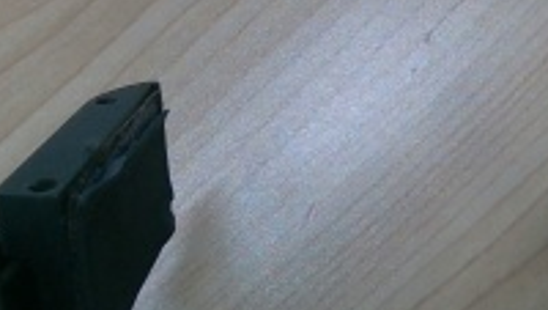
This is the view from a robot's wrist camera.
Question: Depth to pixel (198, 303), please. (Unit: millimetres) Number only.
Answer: 121

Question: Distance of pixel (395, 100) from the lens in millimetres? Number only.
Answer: 133

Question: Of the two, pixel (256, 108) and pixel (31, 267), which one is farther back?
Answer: pixel (256, 108)

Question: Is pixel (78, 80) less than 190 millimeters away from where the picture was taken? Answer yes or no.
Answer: yes

